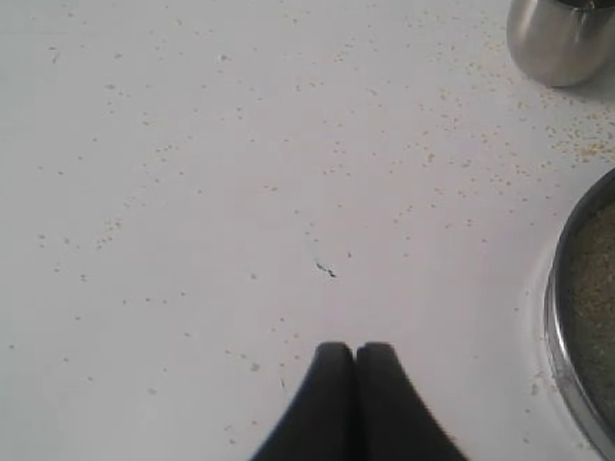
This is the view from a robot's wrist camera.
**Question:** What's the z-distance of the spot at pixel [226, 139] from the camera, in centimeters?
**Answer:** approx. 45.1 centimeters

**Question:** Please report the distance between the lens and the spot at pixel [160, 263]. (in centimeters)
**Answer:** approx. 41.1 centimeters

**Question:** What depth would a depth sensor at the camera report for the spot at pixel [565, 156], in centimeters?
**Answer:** approx. 42.4 centimeters

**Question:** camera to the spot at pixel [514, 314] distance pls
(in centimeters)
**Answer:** approx. 37.9 centimeters

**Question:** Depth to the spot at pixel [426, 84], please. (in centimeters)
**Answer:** approx. 45.9 centimeters

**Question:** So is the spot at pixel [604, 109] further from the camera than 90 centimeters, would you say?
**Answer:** nope

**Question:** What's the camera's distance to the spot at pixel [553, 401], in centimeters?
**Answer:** approx. 35.6 centimeters

